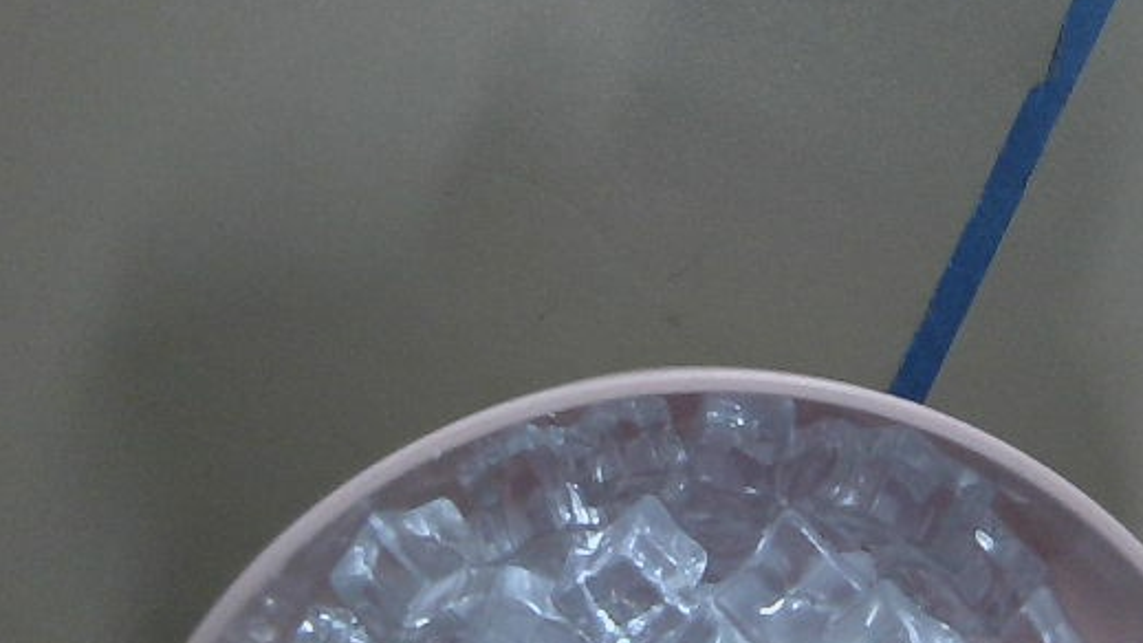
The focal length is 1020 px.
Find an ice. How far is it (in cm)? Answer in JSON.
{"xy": [624, 595], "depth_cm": 21.2}
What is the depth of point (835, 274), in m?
0.261
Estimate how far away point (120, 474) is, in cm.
25.9
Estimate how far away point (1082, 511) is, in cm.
16.5
